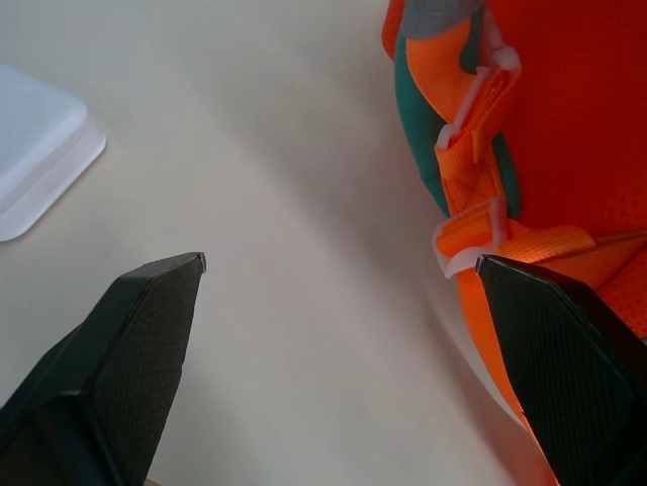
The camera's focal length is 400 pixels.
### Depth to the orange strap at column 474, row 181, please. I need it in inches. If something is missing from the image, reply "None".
5.6 inches

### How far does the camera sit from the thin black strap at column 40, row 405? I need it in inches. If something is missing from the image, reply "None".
None

